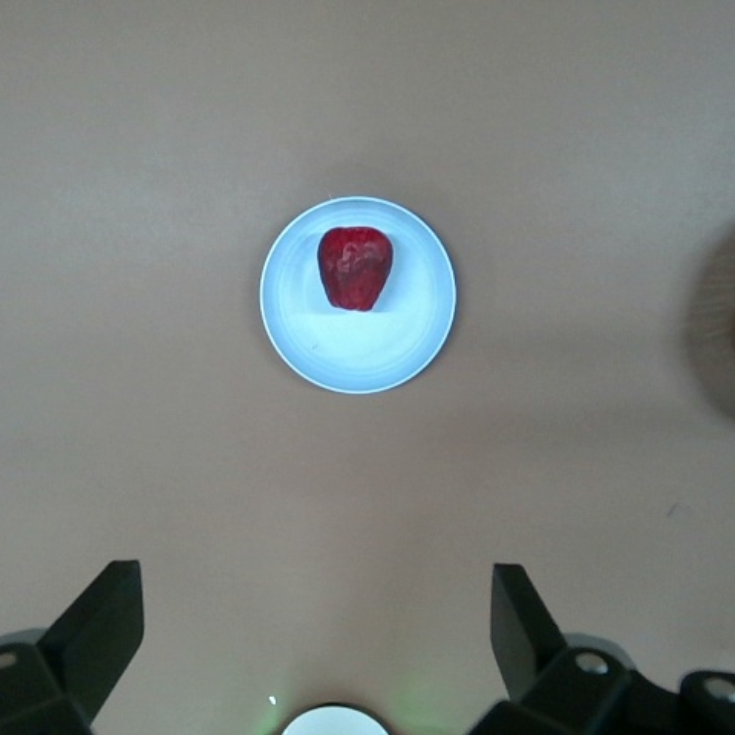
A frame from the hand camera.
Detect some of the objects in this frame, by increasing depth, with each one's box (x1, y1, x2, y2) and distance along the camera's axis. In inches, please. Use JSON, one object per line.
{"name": "red apple", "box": [317, 227, 394, 311], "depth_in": 21.8}
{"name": "light blue plate", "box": [260, 196, 456, 394], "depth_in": 24.9}

